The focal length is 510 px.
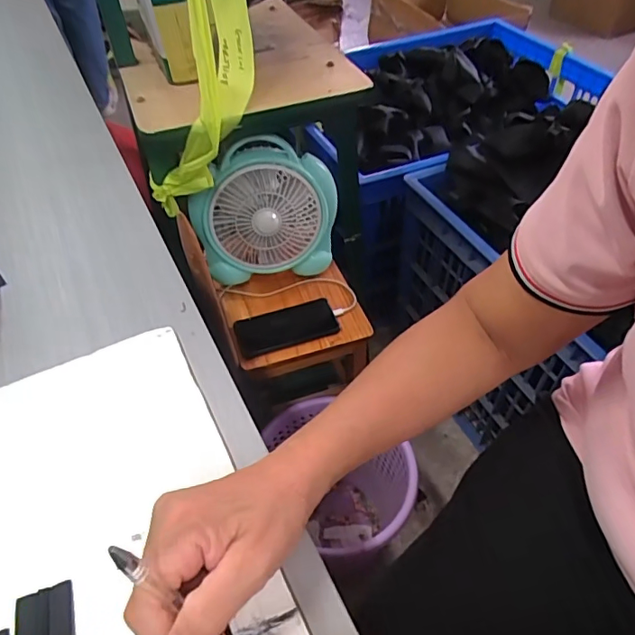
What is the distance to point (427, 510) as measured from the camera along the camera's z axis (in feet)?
3.48

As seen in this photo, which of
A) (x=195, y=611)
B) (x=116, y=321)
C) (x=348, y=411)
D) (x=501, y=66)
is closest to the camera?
(x=195, y=611)

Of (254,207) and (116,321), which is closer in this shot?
(116,321)

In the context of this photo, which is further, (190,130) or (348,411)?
(190,130)

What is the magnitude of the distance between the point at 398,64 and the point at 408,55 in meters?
0.04

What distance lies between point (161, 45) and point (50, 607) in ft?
2.27

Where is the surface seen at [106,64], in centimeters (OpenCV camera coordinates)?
(-81.8, -98.3, 196.6)

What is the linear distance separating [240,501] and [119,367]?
194 millimetres

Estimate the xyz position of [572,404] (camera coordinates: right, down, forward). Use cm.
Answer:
(22.3, 7.6, 44.3)

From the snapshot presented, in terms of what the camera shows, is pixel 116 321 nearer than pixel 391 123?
Yes

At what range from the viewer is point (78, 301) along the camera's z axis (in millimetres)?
487

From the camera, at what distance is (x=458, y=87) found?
137.4 cm

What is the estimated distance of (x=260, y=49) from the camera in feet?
2.72

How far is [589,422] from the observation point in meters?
0.39

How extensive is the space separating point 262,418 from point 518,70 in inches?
49.66

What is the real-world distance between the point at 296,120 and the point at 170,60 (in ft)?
0.65

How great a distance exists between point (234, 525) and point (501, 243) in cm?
77.3

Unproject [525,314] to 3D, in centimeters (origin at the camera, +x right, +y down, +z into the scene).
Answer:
(14.6, -0.2, 35.5)

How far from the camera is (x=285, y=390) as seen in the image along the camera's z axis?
3.711 feet

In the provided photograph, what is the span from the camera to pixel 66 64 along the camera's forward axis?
116.5 centimetres

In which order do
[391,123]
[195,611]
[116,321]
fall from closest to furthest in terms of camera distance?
[195,611]
[116,321]
[391,123]

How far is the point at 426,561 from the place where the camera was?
45.8 centimetres

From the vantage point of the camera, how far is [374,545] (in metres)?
0.75
